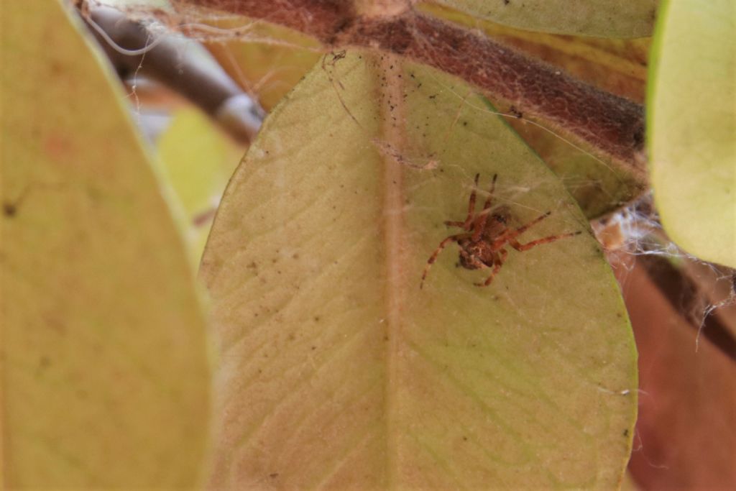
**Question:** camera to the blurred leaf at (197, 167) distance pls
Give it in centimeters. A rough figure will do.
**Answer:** 11 cm.

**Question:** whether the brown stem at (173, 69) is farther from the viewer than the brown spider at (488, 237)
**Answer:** Yes.

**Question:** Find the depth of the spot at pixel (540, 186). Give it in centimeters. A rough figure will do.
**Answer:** 6 cm.

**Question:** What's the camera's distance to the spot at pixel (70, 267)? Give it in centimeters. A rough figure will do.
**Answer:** 4 cm.

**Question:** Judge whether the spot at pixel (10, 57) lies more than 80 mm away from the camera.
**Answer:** No.

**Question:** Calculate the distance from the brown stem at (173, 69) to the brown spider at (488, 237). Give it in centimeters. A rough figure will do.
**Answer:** 3 cm.

